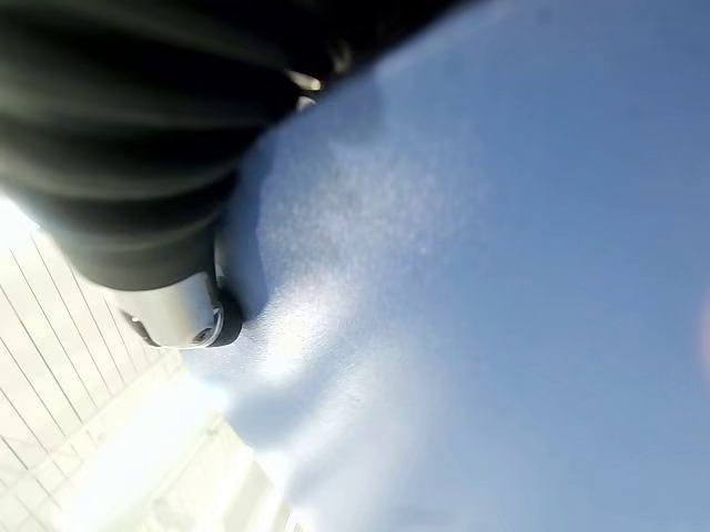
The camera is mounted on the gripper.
Q1. Tell me the distance from the camera to the spot at x=351, y=174. [inches] Tell me briefly.
A1. Roughly 2.7 inches from the viewpoint.

Q2. Tell me the distance from the viewpoint to the spot at x=446, y=488. [inches] Tell me briefly.
A2. Estimated at 4.8 inches.

Q3. From this vantage point, how far off is the spot at x=663, y=377 (inches)? Tell me briefly.
A3. Looks like 2.7 inches.

Q4. How far into the scene is the spot at x=427, y=449, counting from the camera (inches)? Tell me briefly.
A4. About 4.5 inches from the camera.

Q5. How much farther from the camera is the spot at x=269, y=403 than the spot at x=170, y=204 (inches)? Tell me briefly.
A5. The spot at x=269, y=403 is farther by 2.4 inches.

